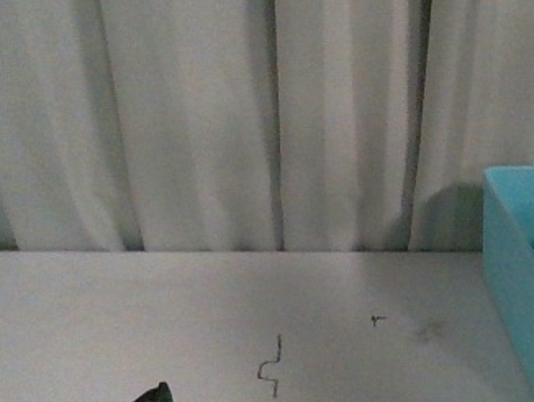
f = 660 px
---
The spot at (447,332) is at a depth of 0.511 metres.
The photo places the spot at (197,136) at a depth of 0.587 metres.
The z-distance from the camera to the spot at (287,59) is 0.540 metres.
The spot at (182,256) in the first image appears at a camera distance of 0.648 metres.
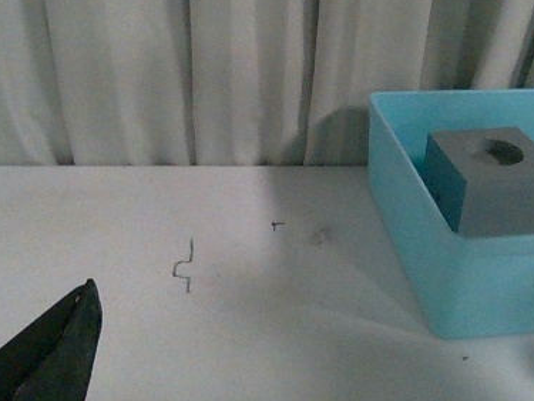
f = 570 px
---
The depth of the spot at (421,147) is 0.595 metres.
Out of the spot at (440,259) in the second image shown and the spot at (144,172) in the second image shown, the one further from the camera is the spot at (144,172) in the second image shown.
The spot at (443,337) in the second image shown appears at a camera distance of 0.434 metres.
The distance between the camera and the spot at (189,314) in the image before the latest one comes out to 0.560 metres.
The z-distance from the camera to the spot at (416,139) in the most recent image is 0.589 metres.
